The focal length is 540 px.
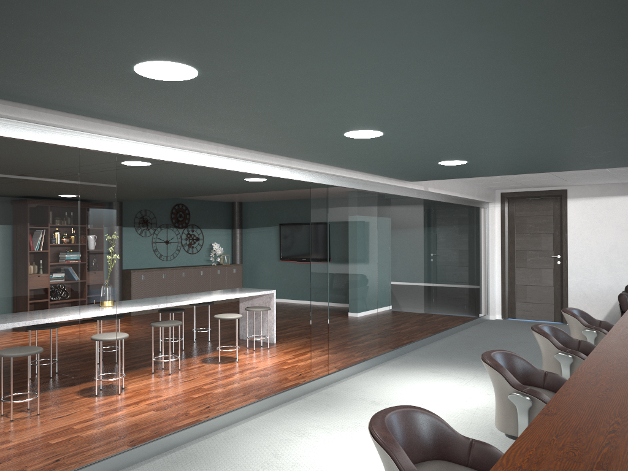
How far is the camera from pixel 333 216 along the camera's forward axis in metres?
5.21

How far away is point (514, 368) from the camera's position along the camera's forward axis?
2.93 metres

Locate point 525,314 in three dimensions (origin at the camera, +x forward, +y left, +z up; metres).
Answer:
(9.02, -3.52, -1.32)

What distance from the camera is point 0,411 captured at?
106 inches

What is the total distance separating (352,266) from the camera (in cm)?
550

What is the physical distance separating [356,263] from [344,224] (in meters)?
0.45

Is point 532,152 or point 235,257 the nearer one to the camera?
point 532,152

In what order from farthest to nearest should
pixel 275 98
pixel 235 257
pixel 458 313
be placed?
pixel 235 257, pixel 458 313, pixel 275 98

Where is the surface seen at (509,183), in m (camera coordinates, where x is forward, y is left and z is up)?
(8.19, -2.95, 0.78)

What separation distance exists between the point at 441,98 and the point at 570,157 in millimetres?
2455

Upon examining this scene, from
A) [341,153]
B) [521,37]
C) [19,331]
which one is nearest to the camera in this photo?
[521,37]

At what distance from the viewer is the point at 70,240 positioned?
2990 millimetres

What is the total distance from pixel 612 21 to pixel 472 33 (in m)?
0.42

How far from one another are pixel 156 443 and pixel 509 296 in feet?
23.5

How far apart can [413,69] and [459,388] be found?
3.60 m

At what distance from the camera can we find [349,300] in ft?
17.8

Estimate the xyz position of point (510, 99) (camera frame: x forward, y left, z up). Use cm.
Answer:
(261, -94, 65)

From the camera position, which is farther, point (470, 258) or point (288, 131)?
point (470, 258)

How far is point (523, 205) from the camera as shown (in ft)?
29.7

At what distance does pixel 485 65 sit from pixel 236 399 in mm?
3527

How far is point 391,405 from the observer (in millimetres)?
4468

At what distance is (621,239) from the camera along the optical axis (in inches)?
323

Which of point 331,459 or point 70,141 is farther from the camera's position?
point 331,459
